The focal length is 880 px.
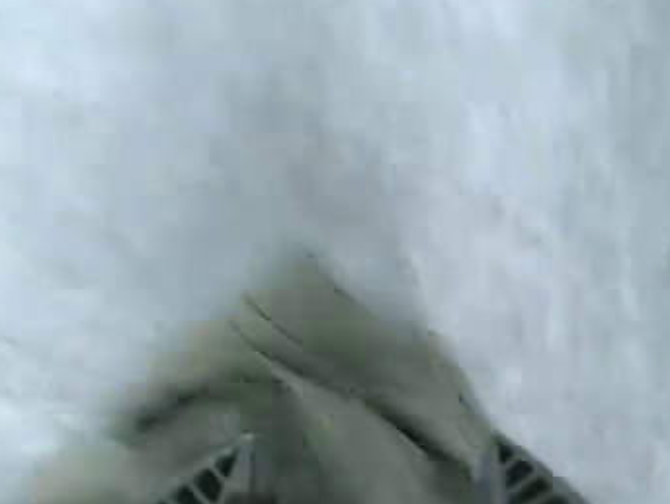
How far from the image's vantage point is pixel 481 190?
10.09 inches

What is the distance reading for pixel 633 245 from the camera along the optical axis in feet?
0.82

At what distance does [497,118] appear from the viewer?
261 mm

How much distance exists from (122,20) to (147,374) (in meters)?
0.11

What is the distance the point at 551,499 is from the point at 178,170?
17.8cm

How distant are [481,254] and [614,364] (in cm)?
4.7

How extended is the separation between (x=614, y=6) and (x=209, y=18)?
0.393ft

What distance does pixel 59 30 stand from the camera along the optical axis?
27.5 cm

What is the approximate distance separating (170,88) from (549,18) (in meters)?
0.11

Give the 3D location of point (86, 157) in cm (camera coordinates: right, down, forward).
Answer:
(-7.4, -2.8, 26.6)

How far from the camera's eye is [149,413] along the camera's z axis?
0.25m

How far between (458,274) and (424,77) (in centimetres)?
6.0

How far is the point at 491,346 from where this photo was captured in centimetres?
24.6

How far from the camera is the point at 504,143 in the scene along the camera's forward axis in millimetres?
259

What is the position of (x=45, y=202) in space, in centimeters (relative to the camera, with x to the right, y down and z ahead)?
(-8.6, -1.5, 26.3)

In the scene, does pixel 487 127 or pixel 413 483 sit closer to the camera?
pixel 413 483

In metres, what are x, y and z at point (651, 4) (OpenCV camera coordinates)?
(0.092, -0.072, 0.265)

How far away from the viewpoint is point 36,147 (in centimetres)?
26.7

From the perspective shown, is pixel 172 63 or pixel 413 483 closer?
pixel 413 483

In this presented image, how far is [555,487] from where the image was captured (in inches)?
4.47
